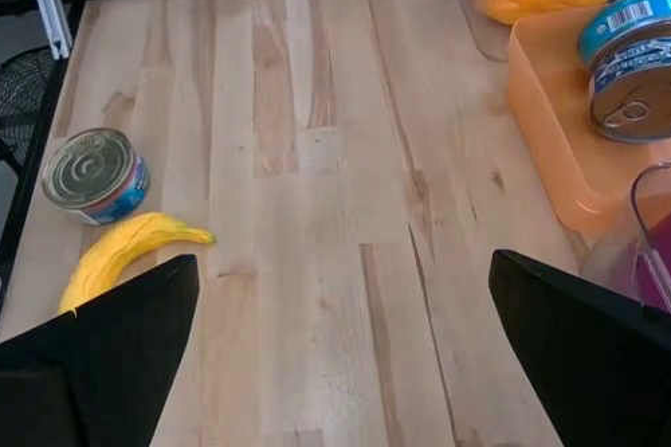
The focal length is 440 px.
Input: Please tell me if, in the camera image, the end effector must shift up or down to be aimed at the blue food can at (x=656, y=12).
Output: Up.
Input: How much farther forward along the approach axis is the blue food can at (x=656, y=12) than the fingertips?
Output: 27.2 cm.
Input: L/R offset to the blue food can at (x=656, y=12) from the tips?
Output: Right: 25.7 cm.
